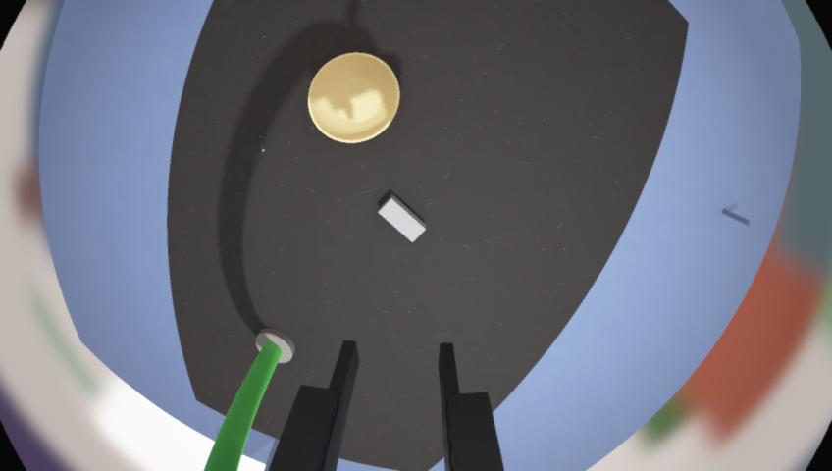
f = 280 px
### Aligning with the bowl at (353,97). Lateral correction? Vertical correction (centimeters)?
left by 8.4 cm; up by 16.4 cm

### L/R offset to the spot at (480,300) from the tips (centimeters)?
right by 12.4 cm

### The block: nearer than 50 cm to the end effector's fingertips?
yes

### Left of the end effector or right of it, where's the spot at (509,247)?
right

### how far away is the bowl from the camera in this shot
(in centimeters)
37.1 cm

